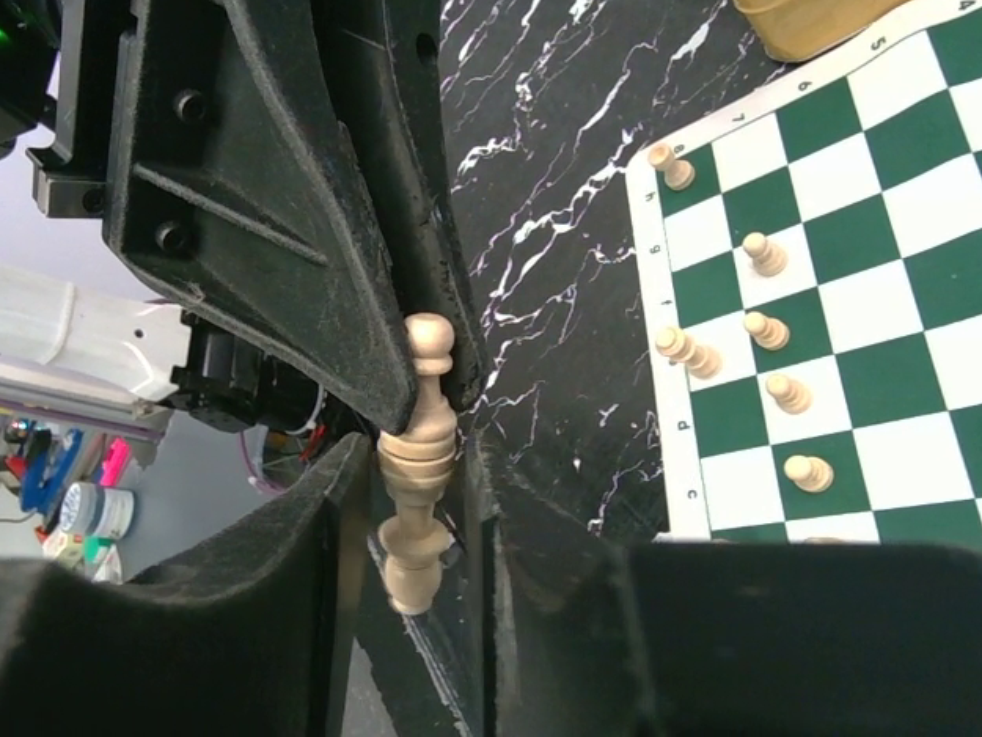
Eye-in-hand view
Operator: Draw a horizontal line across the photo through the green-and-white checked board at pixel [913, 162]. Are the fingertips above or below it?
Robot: below
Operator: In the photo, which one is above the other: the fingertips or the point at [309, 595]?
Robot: the fingertips
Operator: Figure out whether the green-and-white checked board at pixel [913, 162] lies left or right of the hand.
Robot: right
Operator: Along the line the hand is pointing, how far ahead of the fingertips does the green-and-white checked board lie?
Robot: 19 cm
